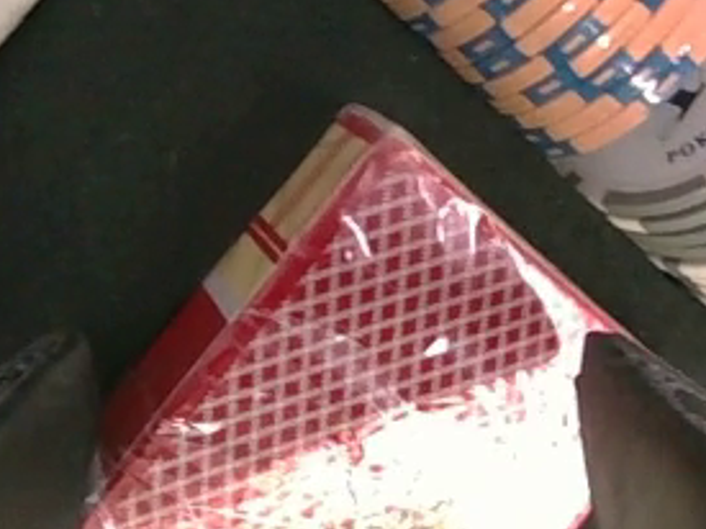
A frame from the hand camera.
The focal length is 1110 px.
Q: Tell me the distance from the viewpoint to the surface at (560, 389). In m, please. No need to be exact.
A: 0.16
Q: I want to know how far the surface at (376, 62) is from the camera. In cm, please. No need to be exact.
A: 15
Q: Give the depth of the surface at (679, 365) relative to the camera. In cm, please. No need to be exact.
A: 17
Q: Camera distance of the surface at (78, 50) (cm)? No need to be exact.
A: 14
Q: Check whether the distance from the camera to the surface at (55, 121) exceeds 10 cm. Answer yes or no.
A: Yes
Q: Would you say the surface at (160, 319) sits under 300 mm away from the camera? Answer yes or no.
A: Yes
